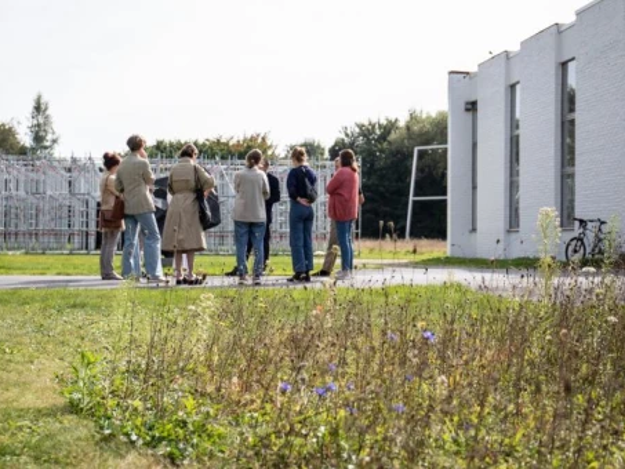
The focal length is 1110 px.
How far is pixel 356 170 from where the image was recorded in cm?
1758

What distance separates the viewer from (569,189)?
2830cm

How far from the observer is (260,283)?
1402 cm

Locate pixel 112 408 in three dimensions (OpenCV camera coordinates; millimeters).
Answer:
(-1061, 925, 5866)

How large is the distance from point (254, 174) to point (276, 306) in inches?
270

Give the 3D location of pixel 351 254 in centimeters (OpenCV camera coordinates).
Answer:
(58, 30, 1664)

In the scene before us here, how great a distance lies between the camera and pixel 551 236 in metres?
9.03

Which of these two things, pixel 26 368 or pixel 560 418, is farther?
pixel 26 368

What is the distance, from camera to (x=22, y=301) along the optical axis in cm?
1226

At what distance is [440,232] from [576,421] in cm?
5929

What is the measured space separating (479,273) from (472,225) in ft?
56.3

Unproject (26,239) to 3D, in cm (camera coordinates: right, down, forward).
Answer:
(-912, 15, 3529)

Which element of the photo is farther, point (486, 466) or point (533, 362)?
point (533, 362)

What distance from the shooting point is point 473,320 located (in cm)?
856

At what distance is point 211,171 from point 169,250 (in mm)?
17735

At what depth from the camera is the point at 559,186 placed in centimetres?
2853

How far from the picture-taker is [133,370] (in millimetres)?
6822

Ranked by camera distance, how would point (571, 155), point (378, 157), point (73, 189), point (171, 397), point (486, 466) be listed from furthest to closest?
point (378, 157) > point (73, 189) > point (571, 155) > point (171, 397) > point (486, 466)

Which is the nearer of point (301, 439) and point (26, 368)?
point (301, 439)

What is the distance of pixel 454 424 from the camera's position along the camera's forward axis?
5.42m

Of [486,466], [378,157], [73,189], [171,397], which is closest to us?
[486,466]

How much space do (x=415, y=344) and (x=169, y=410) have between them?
5.93 feet

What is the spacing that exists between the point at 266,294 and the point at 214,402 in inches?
238
